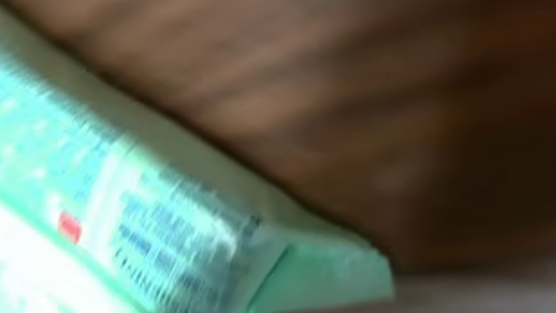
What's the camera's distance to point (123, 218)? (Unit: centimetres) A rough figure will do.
10
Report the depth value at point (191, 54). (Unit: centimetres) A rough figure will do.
10
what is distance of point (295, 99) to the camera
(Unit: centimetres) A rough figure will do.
10
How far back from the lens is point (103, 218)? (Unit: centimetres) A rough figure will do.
10
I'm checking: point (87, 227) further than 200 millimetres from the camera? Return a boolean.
False
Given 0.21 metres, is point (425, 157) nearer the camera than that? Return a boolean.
True
